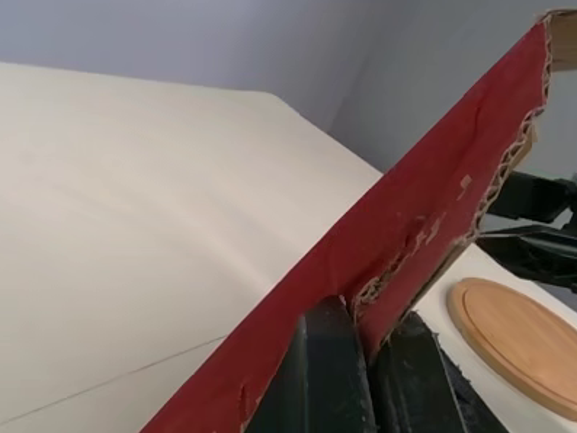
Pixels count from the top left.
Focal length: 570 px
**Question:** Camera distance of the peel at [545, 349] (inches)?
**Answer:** Approximately 21.2 inches.

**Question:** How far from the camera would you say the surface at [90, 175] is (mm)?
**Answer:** Approximately 468 millimetres.

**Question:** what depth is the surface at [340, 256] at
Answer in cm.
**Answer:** Approximately 10.0 centimetres.

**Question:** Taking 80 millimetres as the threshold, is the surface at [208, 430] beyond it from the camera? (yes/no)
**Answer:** Yes.

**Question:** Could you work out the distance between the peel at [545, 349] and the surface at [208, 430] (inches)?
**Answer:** Approximately 20.1 inches.

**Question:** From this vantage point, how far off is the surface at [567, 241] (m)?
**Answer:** Approximately 0.266 metres.

